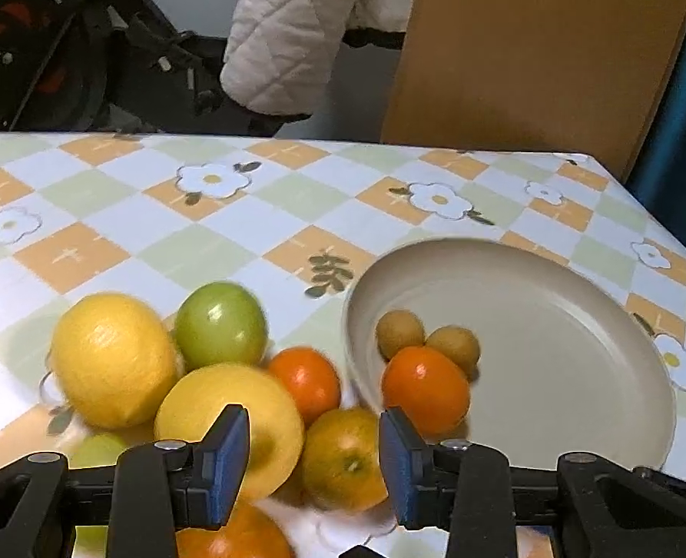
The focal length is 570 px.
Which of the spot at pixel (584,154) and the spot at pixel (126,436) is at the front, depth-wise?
the spot at pixel (126,436)
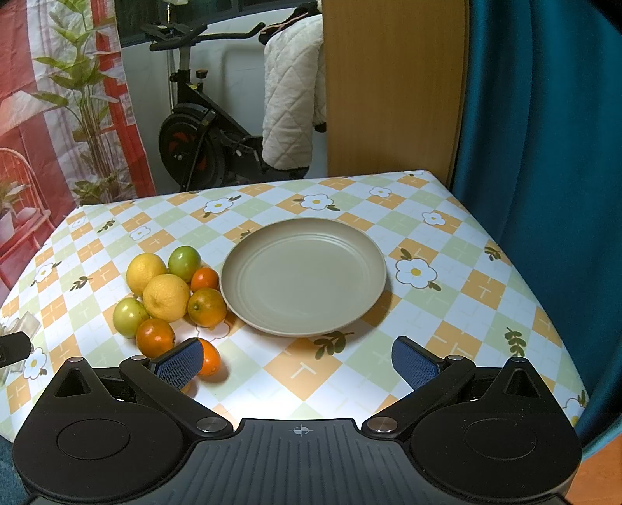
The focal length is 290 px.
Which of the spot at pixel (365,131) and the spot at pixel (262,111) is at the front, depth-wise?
the spot at pixel (365,131)
